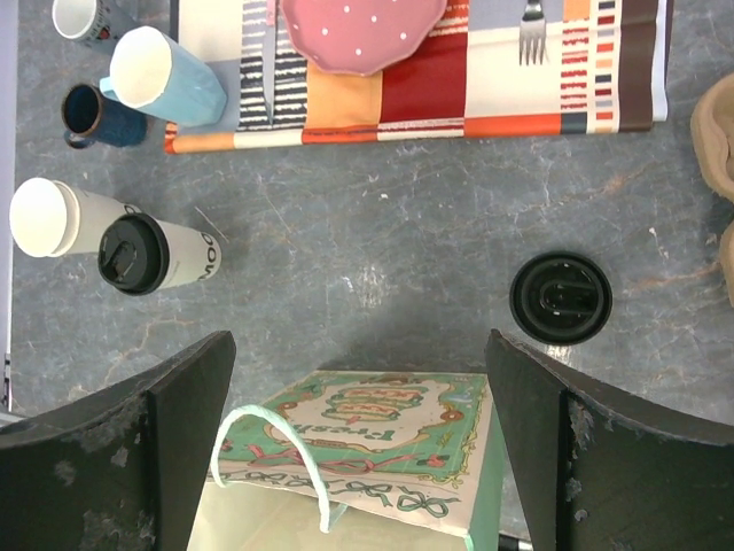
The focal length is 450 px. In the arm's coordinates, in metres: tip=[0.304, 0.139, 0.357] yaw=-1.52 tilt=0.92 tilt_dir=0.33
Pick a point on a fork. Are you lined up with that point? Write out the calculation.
Fork: at (533, 20)
Spot straight below the gripper: (471, 299)
Offset right in the picture ≈ 0.065 m
Offset up in the picture ≈ 0.282 m
Picture right, in the arm's axes = (cos(yaw), sin(yaw)) = (cos(-1.52), sin(-1.52)) = (0.051, -0.999)
Picture up, in the arm's axes = (-sin(yaw), cos(yaw)) = (0.999, 0.051)
Move = offset right × picture right + offset up × picture up = 0.065 × (0.051, -0.999) + 0.282 × (0.999, 0.051) = (0.285, -0.051) m
Target = tip + move = (0.304, 0.139) + (0.285, -0.051) = (0.589, 0.088) m
Distance to move = √(0.285² + (-0.051)²) = 0.290 m
Lined up (within 0.02 m)? 0.290 ≥ 0.02, so no
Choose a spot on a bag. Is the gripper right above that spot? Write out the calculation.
Bag: at (396, 452)
Spot straight below the gripper: (471, 299)
Offset right in the picture ≈ -0.027 m
Offset up in the picture ≈ -0.093 m
Picture right, in the arm's axes = (cos(yaw), sin(yaw)) = (cos(-1.52), sin(-1.52)) = (0.051, -0.999)
Picture up, in the arm's axes = (-sin(yaw), cos(yaw)) = (0.999, 0.051)
Move = offset right × picture right + offset up × picture up = -0.027 × (0.051, -0.999) + (-0.093) × (0.999, 0.051) = (-0.094, 0.022) m
Target = tip + move = (0.304, 0.139) + (-0.094, 0.022) = (0.210, 0.161) m
Distance to move = √((-0.094)² + 0.022²) = 0.097 m
Lined up (within 0.02 m)? 0.097 ≥ 0.02, so no
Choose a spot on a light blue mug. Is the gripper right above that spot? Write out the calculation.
Light blue mug: at (156, 79)
Spot straight below the gripper: (471, 299)
Offset right in the picture ≈ -0.304 m
Offset up in the picture ≈ 0.229 m
Picture right, in the arm's axes = (cos(yaw), sin(yaw)) = (cos(-1.52), sin(-1.52)) = (0.051, -0.999)
Picture up, in the arm's axes = (-sin(yaw), cos(yaw)) = (0.999, 0.051)
Move = offset right × picture right + offset up × picture up = -0.304 × (0.051, -0.999) + 0.229 × (0.999, 0.051) = (0.213, 0.315) m
Target = tip + move = (0.304, 0.139) + (0.213, 0.315) = (0.517, 0.454) m
Distance to move = √(0.213² + 0.315²) = 0.380 m
Lined up (within 0.02 m)? 0.380 ≥ 0.02, so no
